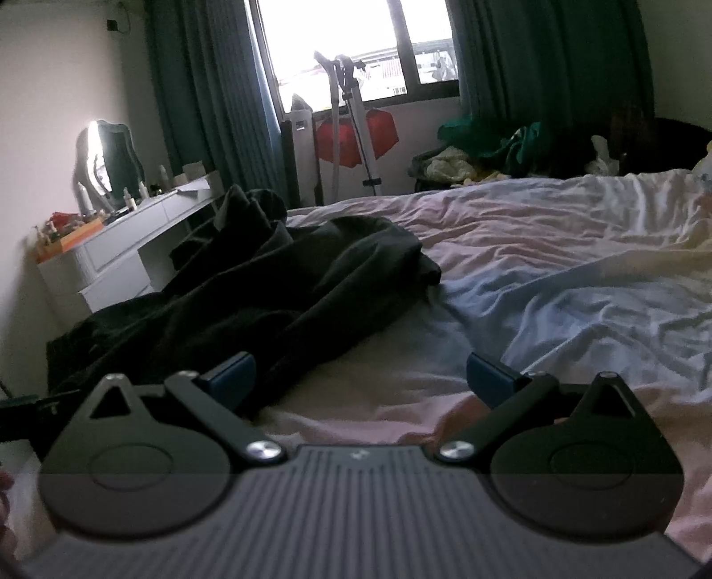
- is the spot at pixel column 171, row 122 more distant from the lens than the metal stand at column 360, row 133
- yes
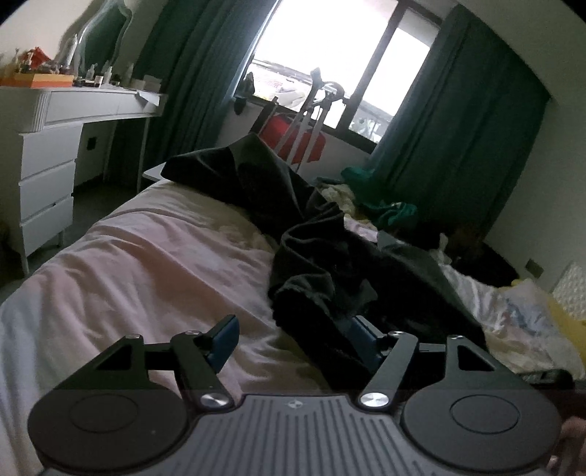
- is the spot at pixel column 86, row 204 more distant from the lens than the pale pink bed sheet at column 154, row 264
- yes
